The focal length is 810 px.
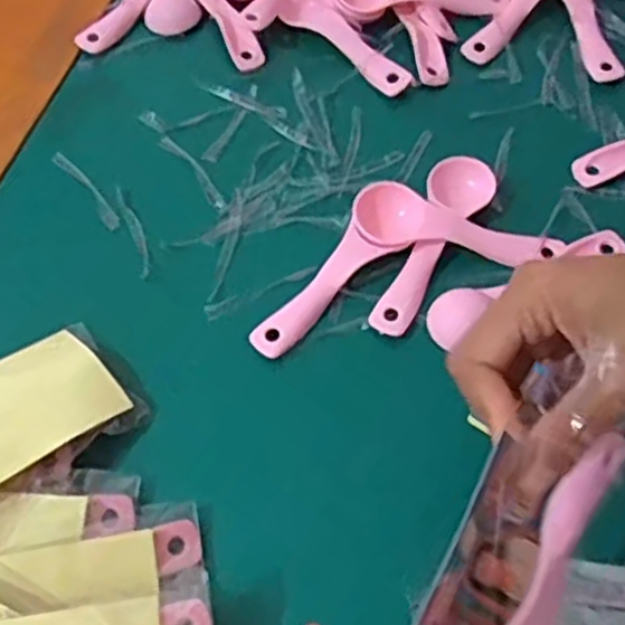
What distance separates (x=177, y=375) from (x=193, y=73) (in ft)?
0.672

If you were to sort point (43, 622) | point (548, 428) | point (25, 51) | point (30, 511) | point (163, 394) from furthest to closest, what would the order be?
point (25, 51) > point (163, 394) > point (30, 511) > point (43, 622) > point (548, 428)

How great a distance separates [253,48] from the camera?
0.502 meters

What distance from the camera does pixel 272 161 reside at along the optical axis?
0.464m

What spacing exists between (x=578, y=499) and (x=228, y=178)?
26.7 centimetres

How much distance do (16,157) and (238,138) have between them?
130mm

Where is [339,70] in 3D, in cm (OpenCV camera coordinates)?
(1.7, -15.1, 49.7)

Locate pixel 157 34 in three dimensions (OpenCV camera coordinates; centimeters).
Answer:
(-10.1, -18.1, 51.9)

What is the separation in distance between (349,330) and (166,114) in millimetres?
184

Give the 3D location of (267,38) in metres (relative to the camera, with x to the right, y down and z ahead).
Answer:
(-0.029, -0.176, 0.510)

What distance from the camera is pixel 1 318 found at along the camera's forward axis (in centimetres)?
43.0

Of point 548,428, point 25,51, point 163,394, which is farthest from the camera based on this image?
point 25,51

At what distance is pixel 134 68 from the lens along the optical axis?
0.507 m

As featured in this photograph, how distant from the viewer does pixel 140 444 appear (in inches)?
15.17

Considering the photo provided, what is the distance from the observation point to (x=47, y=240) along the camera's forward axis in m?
0.449

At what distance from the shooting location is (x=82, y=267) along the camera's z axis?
439mm

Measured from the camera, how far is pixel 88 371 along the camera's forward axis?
39.1 centimetres

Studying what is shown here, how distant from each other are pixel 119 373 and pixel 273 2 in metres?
0.261

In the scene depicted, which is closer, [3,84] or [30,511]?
[30,511]

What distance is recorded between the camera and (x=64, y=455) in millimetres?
374

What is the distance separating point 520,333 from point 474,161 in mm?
180

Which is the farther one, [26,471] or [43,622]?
[26,471]

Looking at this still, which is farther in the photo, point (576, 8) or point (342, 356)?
point (576, 8)
